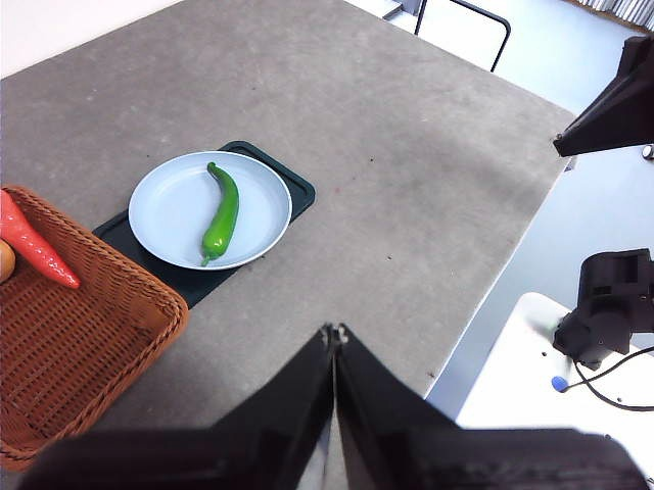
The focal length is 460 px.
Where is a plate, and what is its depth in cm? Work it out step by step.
Location: (176, 199)
Opposite edges: (129, 210), (290, 210)
Size in pixels = 290 - 129 = 161 px
Actual size ≈ 20.3 cm
Distance = focal length * actual size / size in pixels = 460 * 20.3 / 161 = 58.0 cm
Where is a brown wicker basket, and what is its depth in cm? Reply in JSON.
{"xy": [74, 346], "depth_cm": 48.2}
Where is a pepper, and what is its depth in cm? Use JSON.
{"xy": [16, 230], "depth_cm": 50.1}
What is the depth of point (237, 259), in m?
0.566
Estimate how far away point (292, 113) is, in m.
0.768
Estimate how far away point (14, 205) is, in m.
0.512
